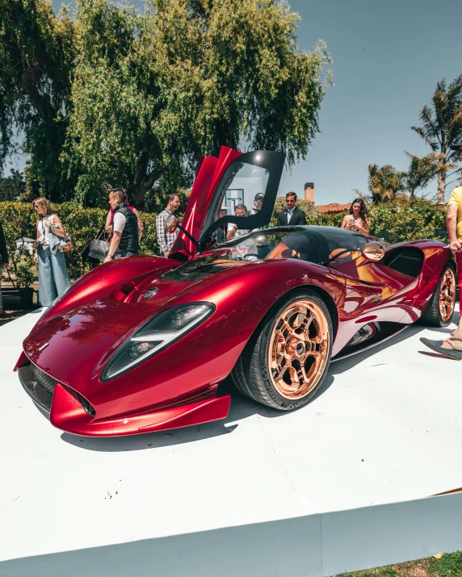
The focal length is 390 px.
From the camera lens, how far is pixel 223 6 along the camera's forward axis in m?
12.0

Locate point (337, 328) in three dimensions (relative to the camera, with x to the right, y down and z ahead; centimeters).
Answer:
(66, 25, 240)

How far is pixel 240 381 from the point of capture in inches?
80.7

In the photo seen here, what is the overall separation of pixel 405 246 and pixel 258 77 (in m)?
11.0

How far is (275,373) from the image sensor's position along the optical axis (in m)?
2.08

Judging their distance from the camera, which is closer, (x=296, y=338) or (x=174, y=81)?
(x=296, y=338)

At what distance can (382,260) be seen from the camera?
3.14 m

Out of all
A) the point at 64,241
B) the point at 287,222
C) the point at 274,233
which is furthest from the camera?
the point at 287,222

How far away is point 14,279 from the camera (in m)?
7.02

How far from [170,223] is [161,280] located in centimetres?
50

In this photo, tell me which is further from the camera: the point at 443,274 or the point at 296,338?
the point at 443,274

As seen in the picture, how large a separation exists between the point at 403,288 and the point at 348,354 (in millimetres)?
823

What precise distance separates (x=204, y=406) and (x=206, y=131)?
11658mm

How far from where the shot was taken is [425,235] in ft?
25.1

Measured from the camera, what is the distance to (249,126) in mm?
13156

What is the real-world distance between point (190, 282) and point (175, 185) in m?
11.3

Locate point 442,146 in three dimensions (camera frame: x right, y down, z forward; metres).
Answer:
(15.33, -10.32, 28.14)

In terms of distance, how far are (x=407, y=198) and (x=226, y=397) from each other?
27.5 meters

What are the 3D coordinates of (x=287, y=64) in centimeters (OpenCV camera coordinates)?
(183, -718, 1244)

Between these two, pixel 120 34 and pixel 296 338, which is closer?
pixel 296 338

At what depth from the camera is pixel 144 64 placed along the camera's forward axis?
459 inches

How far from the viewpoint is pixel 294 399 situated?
7.04ft

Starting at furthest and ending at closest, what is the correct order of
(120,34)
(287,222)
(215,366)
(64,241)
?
(120,34) → (287,222) → (64,241) → (215,366)
